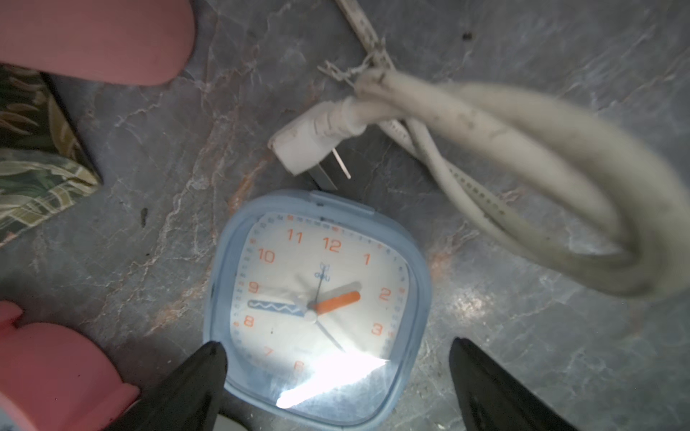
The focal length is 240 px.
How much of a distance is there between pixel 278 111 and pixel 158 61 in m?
0.055

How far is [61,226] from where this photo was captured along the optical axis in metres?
0.149

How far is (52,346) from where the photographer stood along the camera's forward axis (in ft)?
0.478

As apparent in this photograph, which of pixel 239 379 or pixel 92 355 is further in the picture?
pixel 92 355

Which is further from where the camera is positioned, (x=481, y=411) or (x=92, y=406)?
(x=92, y=406)

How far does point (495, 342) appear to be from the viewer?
13.0 cm

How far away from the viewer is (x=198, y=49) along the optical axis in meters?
0.124

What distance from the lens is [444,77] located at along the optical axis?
11.3 cm

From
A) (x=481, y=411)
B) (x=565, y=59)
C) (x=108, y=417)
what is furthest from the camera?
(x=108, y=417)

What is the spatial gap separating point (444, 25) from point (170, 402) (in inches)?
6.58

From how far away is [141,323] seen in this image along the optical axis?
0.153m

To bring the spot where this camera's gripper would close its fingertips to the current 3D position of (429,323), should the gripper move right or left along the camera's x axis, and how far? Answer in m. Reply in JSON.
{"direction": "right", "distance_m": 0.050}

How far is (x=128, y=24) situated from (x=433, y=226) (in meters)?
0.148

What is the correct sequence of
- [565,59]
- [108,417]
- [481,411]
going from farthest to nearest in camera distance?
[108,417], [565,59], [481,411]

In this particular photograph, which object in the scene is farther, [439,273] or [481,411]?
[439,273]

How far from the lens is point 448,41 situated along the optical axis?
111 mm

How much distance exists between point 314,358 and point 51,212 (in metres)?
0.176

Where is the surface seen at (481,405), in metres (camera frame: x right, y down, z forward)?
(0.047, 0.058, 0.079)

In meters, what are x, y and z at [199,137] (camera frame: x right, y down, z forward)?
(-0.075, -0.039, 0.131)

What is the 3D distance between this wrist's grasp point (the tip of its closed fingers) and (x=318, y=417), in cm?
3.4

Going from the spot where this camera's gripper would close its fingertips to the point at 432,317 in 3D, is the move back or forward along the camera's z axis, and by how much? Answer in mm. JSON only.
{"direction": "forward", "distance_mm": 36}

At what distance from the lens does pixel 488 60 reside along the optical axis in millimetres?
110

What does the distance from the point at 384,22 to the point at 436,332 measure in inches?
5.87

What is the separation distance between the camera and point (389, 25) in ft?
0.370

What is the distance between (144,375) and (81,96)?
0.163 meters

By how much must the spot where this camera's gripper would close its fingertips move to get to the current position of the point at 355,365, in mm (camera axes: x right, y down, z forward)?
(7, 11, 11)

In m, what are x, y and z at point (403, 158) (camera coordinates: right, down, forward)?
(0.033, -0.026, 0.121)
